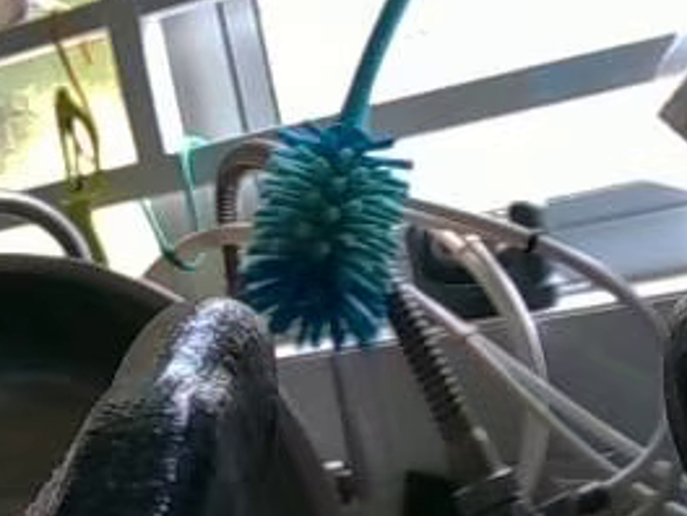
* **point (238, 35) or point (469, 280) farther away:** point (238, 35)
* **point (326, 337) depth:** 40.1 centimeters
* **extra depth of point (50, 74) over point (592, 113):** 9.8 centimeters
* **point (659, 194) camera depth:** 57.7 centimeters
* **point (118, 514) z distance from camera:** 6.5 centimeters
* **d(point (469, 280), point (50, 74)):** 31.3 centimeters
